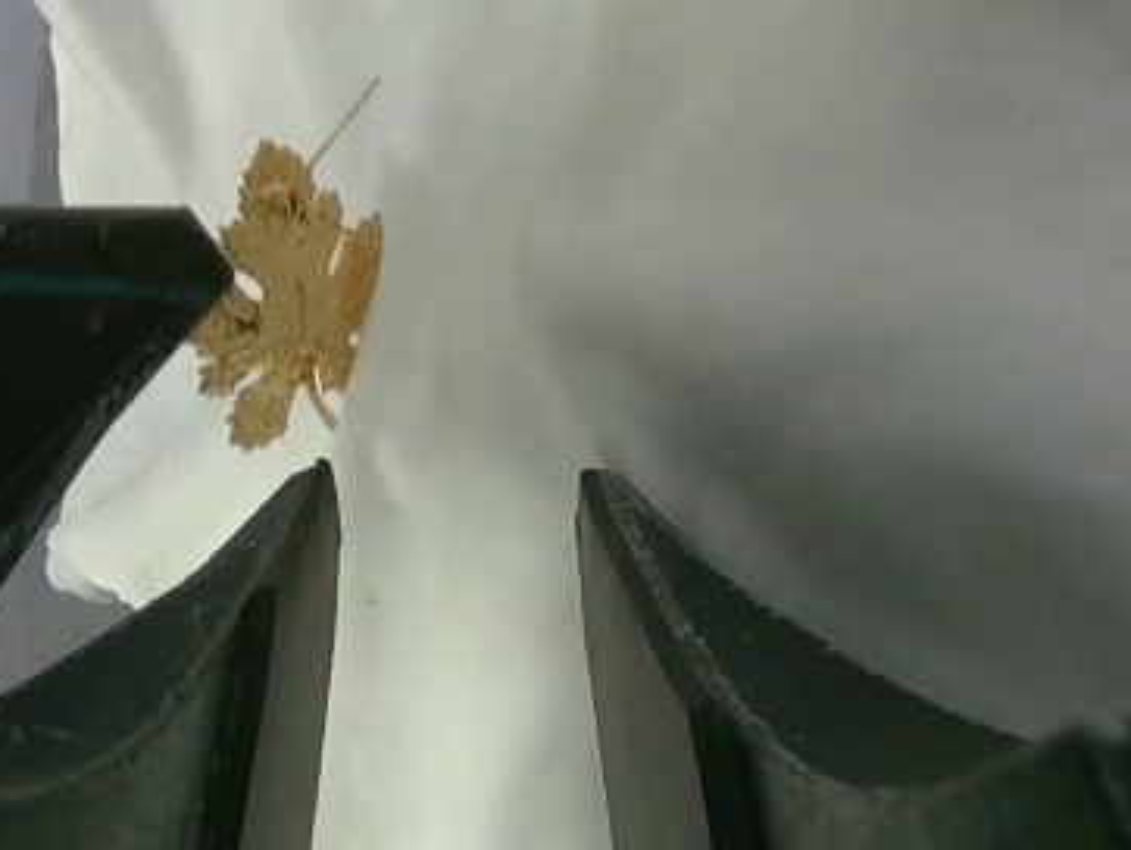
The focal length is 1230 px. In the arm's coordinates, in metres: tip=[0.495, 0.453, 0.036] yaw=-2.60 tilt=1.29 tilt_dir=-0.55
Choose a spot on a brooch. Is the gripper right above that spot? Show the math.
Brooch: pixel (292, 289)
Going straight down, the gripper lands at: (567, 498)
Gap right in the picture ~ -0.025 m
Gap up in the picture ~ 0.028 m
Picture right, in the arm's axes = (cos(yaw), sin(yaw)) = (cos(-2.60), sin(-2.60)) = (-0.857, -0.516)
Picture up, in the arm's axes = (-sin(yaw), cos(yaw)) = (0.516, -0.857)
Move = gap right * picture right + gap up * picture up = -0.025 * (-0.857, -0.516) + 0.028 * (0.516, -0.857) = (0.036, -0.011) m
Target = tip + move = (0.495, 0.453) + (0.036, -0.011) = (0.531, 0.442) m
Distance to move = sqrt(0.036**2 + (-0.011)**2) = 0.038 m
Lined up (within 0.02 m)? 0.038 >= 0.02, so no
